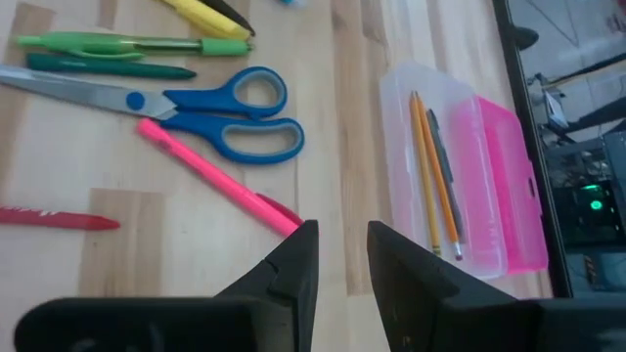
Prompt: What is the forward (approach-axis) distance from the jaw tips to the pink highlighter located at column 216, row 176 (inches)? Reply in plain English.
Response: Looking down the gripper's axis, the fingertips are behind the pink highlighter located at column 216, row 176 by 3.8 inches.

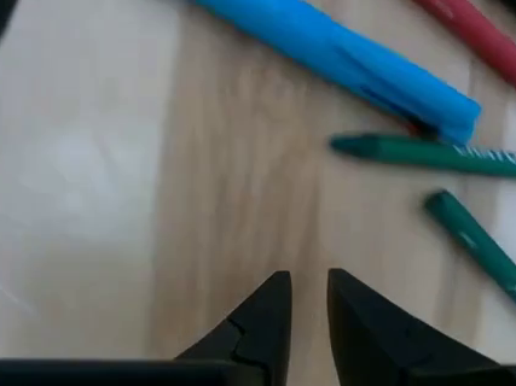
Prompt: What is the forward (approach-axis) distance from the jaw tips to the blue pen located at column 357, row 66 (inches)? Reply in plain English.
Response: Looking down the gripper's axis, the fingertips are behind the blue pen located at column 357, row 66 by 0.7 inches.

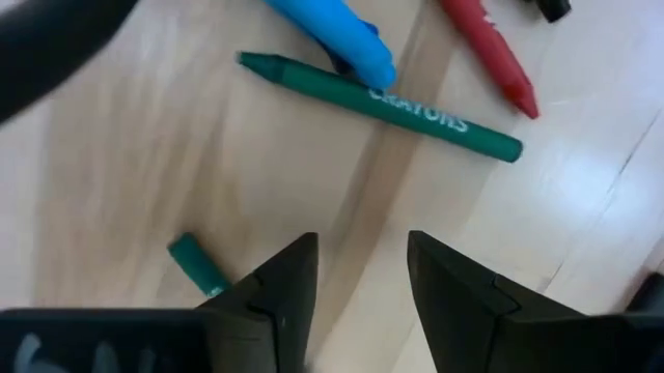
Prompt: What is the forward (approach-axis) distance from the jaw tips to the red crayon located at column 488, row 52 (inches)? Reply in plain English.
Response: Looking down the gripper's axis, the fingertips are behind the red crayon located at column 488, row 52 by 0.3 inches.

